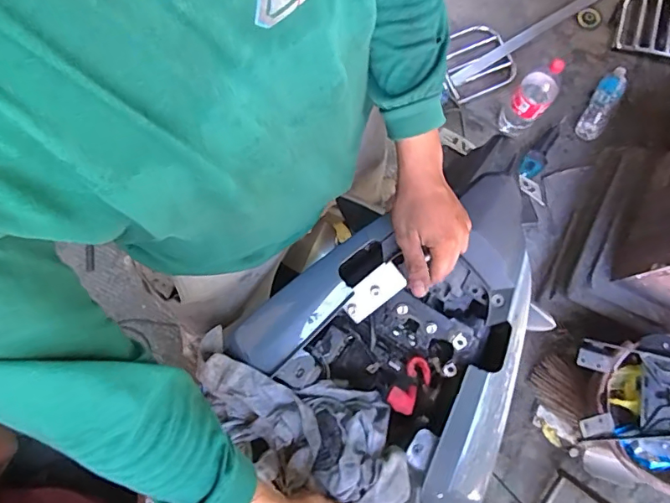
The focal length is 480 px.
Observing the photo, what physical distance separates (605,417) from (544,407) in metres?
0.38

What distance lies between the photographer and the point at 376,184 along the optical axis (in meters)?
0.88

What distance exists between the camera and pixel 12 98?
19.9 cm

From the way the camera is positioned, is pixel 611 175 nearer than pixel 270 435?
No

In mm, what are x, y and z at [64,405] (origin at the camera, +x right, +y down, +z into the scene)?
(-189, 107, 332)

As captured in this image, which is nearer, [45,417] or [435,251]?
[45,417]

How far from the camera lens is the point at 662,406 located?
108.8cm

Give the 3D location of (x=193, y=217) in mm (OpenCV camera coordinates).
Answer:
(-115, -28, 387)

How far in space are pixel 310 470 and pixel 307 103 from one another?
438 millimetres

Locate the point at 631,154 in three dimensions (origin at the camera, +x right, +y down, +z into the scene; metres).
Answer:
(0.898, -0.293, 1.441)

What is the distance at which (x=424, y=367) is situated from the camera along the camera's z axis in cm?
65.4

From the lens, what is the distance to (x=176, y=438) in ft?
1.34

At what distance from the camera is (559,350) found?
1.41 metres

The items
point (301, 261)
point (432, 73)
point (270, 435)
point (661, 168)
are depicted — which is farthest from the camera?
point (661, 168)

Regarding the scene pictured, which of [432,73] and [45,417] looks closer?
[45,417]

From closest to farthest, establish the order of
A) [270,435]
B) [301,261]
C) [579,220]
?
[270,435], [301,261], [579,220]

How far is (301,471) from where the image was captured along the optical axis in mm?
592

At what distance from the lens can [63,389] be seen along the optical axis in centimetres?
32.1

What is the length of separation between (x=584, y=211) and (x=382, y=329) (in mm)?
1068

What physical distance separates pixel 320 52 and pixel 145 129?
0.15 m

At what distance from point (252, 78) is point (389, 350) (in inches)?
18.33

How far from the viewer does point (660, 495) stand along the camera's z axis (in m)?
1.33

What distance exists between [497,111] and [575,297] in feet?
2.09
